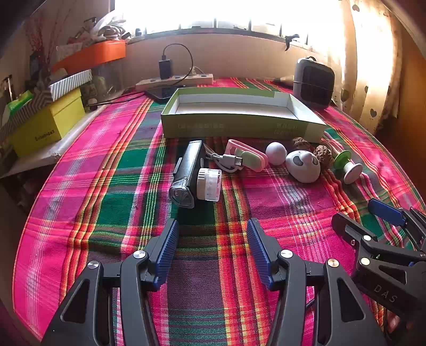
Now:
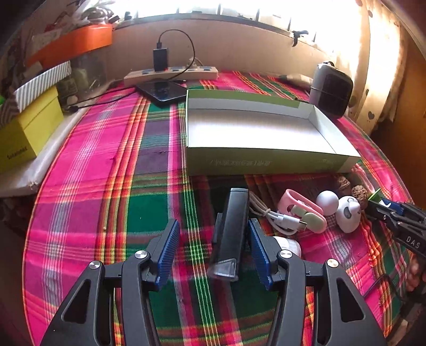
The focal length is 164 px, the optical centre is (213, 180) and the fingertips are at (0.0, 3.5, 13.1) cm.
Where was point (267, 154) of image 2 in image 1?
[226, 118]
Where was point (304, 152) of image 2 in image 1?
[262, 117]
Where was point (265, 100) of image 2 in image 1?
[245, 92]
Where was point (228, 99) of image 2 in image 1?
[210, 94]
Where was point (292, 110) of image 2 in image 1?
[270, 99]
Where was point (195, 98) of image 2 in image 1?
[184, 94]
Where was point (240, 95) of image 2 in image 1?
[220, 90]
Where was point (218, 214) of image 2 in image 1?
[180, 158]
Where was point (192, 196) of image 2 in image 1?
[164, 148]
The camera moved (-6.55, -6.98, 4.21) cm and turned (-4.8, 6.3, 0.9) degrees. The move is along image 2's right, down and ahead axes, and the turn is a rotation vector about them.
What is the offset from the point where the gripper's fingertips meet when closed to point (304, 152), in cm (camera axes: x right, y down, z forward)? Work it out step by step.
In image 1: (262, 117)
Lens distortion: too large to triangulate
Depth by eye ≈ 14.8 cm
Right of the camera ≈ 9.3 cm
Down from the camera ≈ -2.9 cm
From the fingertips = (right, down, depth) - fingertips = (9.3, -2.9, 14.8) - (0.0, 3.5, 13.1) = (9.3, -6.4, 1.7) cm
Is that point where the fingertips would close? no
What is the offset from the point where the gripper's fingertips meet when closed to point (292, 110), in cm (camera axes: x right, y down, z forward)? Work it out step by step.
In image 1: (270, 99)
Lens distortion: too large to triangulate
Depth by eye ≈ 26.3 cm
Right of the camera ≈ 15.0 cm
Down from the camera ≈ -13.3 cm
From the fingertips = (right, down, depth) - fingertips = (15.0, -13.3, 26.3) - (0.0, 3.5, 13.1) = (15.0, -16.8, 13.2) cm
Is that point where the fingertips would close? no
